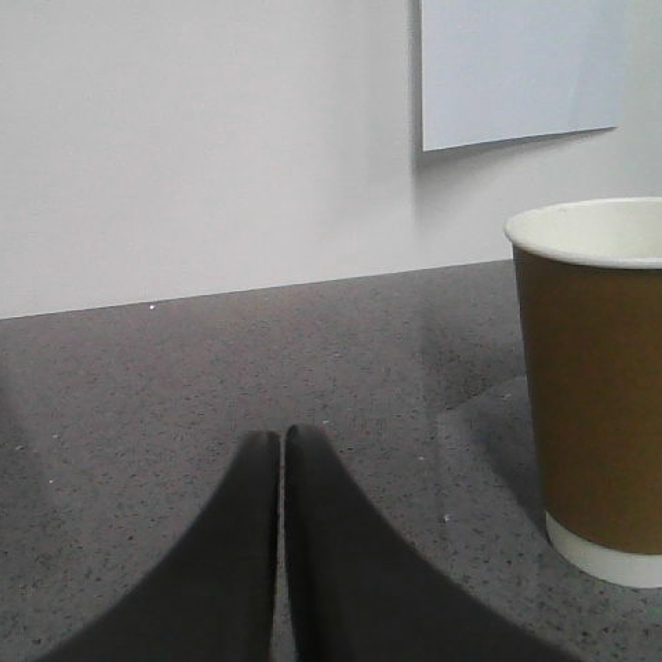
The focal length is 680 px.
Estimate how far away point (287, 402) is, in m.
0.421
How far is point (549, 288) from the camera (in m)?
0.231
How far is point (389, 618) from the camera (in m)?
0.065
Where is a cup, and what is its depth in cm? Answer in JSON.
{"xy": [625, 385], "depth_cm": 22.2}
